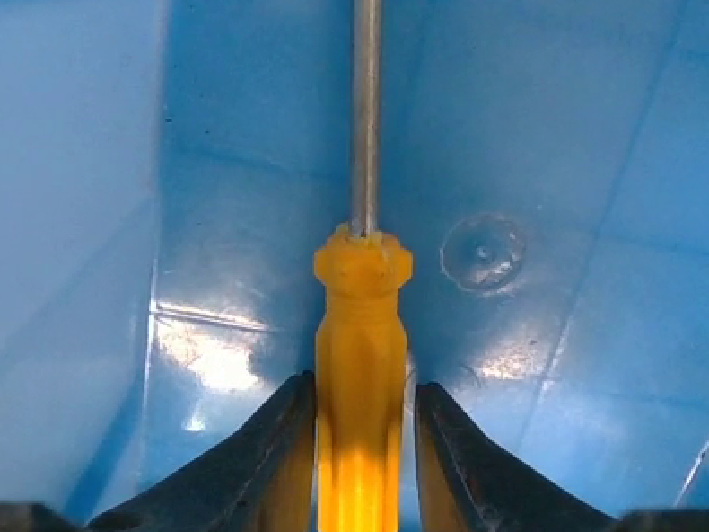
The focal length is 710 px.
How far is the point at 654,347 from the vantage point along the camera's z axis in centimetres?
14.4

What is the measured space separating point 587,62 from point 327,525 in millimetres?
104

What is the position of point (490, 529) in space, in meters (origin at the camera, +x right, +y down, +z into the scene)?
(0.014, 0.027, 0.070)

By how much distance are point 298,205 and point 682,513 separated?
107mm

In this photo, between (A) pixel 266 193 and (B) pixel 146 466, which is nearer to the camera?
(A) pixel 266 193

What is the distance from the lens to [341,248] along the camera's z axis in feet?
0.414

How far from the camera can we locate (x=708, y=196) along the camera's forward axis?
131 mm

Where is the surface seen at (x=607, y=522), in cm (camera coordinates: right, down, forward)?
(2.8, 2.8, 7.4)

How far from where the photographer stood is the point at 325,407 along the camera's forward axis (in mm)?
138

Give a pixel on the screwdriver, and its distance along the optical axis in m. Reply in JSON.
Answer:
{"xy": [363, 326], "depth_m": 0.129}

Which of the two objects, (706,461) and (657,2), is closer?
(657,2)

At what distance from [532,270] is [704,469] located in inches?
2.56

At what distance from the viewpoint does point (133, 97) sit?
12.9cm

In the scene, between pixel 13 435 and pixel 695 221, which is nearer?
pixel 695 221

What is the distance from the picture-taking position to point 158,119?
12.9 cm

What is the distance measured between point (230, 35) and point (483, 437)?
79mm

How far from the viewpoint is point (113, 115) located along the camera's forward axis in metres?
0.131

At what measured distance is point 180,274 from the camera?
0.141 metres
